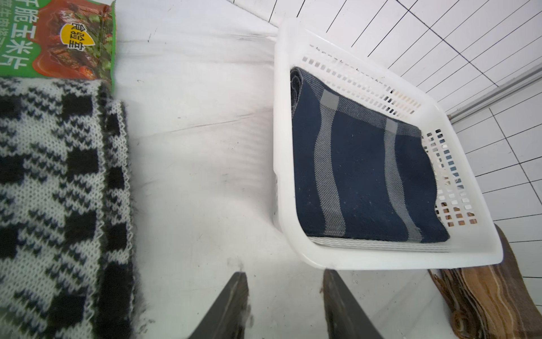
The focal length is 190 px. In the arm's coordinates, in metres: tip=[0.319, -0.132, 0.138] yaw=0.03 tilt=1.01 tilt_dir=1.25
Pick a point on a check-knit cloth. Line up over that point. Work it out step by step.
Check-knit cloth: at (58, 182)
Spot straight below the gripper: (218, 272)
Gap right in the picture ≈ -0.126 m
Gap up in the picture ≈ 0.055 m
Picture right, in the arm's axes = (cos(yaw), sin(yaw)) = (cos(0.03), sin(0.03)) = (1.000, 0.030)
Picture up, in the arm's axes = (-sin(yaw), cos(yaw)) = (-0.030, 1.000)
Move = gap right * picture right + gap up * picture up = -0.126 * (1.000, 0.030) + 0.055 * (-0.030, 1.000) = (-0.128, 0.051) m
Target = tip + move = (0.319, -0.132) + (-0.128, 0.051) = (0.191, -0.081) m
Distance to move = sqrt((-0.128)^2 + 0.051^2) = 0.138 m
Lined up before the move (within 0.02 m)? 0.138 >= 0.02, so no
